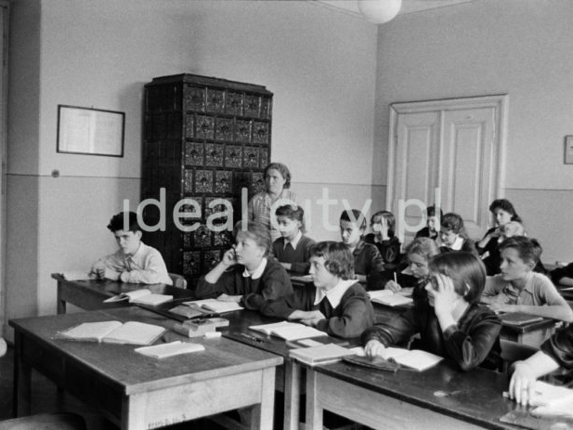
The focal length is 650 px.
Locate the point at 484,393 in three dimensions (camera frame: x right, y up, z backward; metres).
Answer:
(0.65, -0.58, -2.14)

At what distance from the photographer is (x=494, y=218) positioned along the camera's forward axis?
21.0ft

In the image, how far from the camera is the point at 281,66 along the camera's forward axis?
23.1ft

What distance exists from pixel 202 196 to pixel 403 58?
12.0 feet

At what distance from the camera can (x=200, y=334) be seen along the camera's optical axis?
111 inches

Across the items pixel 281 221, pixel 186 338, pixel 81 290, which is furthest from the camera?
pixel 281 221

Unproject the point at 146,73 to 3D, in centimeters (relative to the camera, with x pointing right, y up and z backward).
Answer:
(-125, 126, -578)

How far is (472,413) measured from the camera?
6.35 feet

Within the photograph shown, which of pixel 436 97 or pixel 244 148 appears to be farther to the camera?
pixel 436 97

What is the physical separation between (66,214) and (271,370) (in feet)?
11.2

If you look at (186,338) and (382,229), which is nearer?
(186,338)

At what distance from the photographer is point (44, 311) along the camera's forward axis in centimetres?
525

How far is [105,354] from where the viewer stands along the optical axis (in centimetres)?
247

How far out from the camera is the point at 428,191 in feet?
25.7

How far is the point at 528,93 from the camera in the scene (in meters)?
6.90

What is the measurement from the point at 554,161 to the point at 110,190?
14.6ft

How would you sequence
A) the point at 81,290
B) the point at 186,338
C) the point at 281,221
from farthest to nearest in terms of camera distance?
the point at 281,221 > the point at 81,290 > the point at 186,338

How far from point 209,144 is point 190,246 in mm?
887

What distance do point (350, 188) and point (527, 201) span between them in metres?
2.07

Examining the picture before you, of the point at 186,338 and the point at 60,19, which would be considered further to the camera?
the point at 60,19

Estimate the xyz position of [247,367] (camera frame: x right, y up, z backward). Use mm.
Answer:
(-143, -559, -2386)

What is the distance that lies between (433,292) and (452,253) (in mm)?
193

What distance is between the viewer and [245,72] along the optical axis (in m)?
6.65
